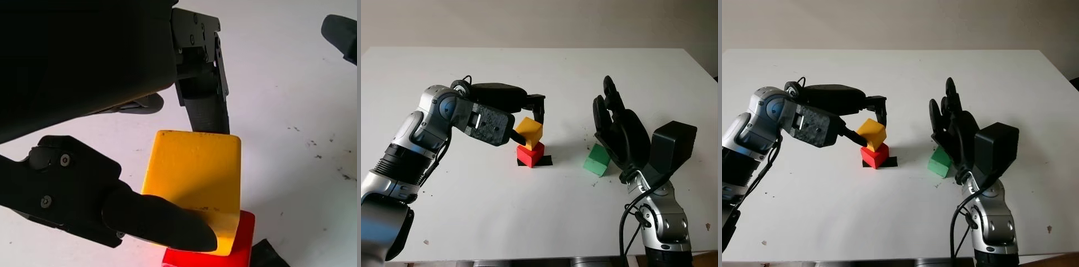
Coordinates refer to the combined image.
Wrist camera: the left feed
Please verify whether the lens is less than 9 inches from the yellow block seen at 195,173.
Yes
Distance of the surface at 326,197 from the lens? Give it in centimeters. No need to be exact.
Roughly 25 centimeters
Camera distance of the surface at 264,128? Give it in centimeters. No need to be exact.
Roughly 31 centimeters
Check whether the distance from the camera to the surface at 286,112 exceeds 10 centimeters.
Yes
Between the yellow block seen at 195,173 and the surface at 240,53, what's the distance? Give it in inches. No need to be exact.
Roughly 12 inches
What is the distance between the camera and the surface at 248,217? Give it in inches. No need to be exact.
Roughly 7 inches
